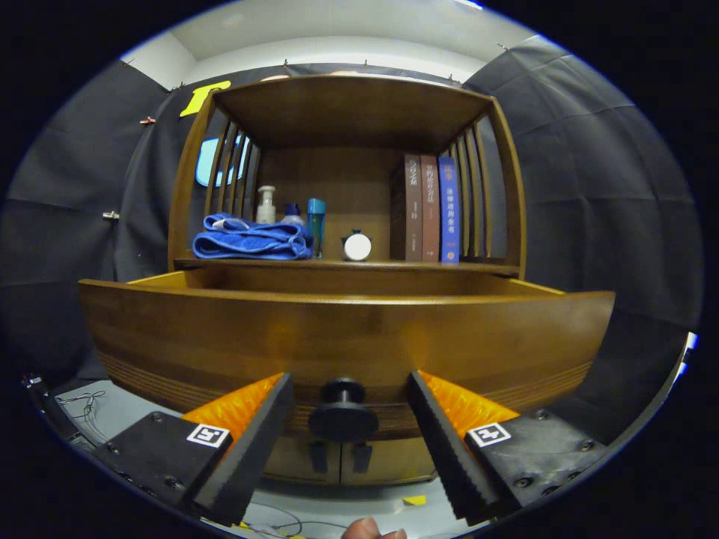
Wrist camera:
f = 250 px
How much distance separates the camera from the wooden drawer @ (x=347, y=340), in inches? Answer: ~5.2 inches
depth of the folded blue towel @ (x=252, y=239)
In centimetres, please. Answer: ~32.3 centimetres
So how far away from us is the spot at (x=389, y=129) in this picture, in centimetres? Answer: ~50.6 centimetres
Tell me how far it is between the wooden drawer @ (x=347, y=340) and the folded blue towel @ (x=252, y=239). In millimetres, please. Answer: ~257 millimetres
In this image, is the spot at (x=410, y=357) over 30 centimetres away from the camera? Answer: no
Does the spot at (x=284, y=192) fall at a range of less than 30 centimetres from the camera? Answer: no
